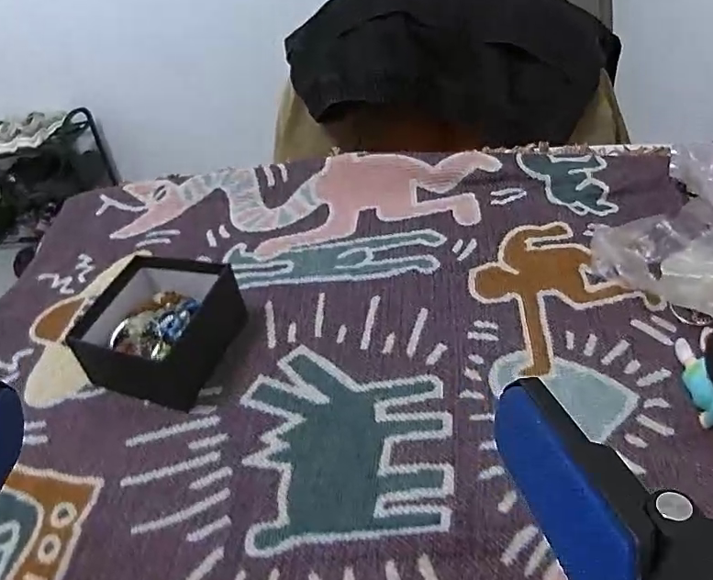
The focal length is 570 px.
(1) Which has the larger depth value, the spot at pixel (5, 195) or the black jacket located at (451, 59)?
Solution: Of the spot at pixel (5, 195) and the black jacket located at (451, 59), the one farther from the camera is the spot at pixel (5, 195).
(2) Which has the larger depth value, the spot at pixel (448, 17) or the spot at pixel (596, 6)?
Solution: Of the spot at pixel (448, 17) and the spot at pixel (596, 6), the one farther from the camera is the spot at pixel (596, 6).
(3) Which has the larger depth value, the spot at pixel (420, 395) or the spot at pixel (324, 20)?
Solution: Of the spot at pixel (420, 395) and the spot at pixel (324, 20), the one farther from the camera is the spot at pixel (324, 20).
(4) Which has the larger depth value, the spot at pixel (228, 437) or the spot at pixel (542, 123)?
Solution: Of the spot at pixel (228, 437) and the spot at pixel (542, 123), the one farther from the camera is the spot at pixel (542, 123).
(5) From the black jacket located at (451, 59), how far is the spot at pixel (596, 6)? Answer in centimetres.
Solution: Measured point to point, the black jacket located at (451, 59) and the spot at pixel (596, 6) are 122.5 cm apart.
